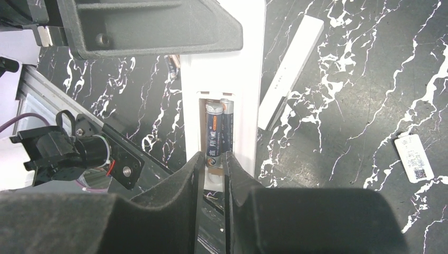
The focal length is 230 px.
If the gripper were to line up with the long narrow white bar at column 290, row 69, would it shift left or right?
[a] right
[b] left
a
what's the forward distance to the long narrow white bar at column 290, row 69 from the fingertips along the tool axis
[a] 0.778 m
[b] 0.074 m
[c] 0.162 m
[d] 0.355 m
c
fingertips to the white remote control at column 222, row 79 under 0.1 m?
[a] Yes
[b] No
a
